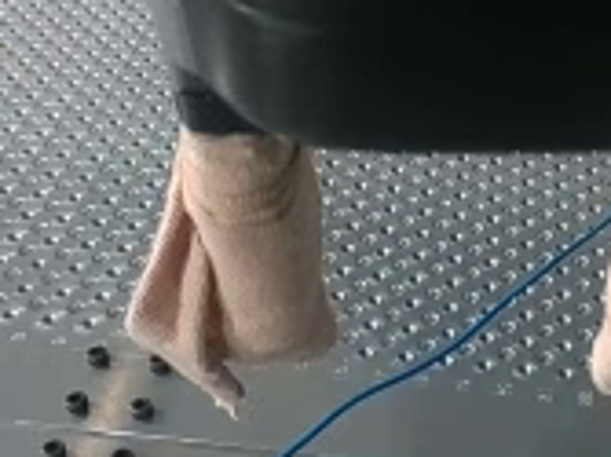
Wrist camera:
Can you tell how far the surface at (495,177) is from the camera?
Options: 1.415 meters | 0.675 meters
0.675 meters
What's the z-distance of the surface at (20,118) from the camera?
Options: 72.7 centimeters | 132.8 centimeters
72.7 centimeters
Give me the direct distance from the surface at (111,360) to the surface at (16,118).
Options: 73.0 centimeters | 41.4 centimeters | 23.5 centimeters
23.5 centimeters
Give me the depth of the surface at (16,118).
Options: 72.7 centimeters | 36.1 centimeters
72.7 centimeters
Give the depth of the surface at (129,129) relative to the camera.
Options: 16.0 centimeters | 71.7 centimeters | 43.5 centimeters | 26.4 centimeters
71.7 centimeters
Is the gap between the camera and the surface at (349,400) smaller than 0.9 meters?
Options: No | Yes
Yes
